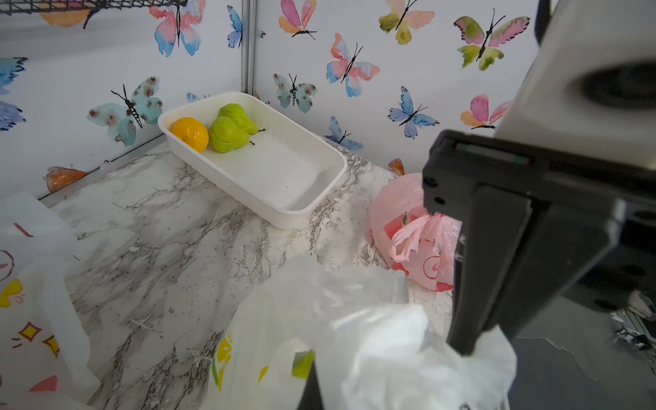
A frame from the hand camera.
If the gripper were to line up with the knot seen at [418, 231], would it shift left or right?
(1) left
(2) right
(2)
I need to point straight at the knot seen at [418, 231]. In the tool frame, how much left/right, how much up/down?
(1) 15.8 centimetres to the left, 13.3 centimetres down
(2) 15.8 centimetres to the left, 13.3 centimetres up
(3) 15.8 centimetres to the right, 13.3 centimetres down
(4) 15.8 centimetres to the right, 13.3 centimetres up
(3)
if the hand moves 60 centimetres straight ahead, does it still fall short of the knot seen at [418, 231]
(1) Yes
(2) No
(2)
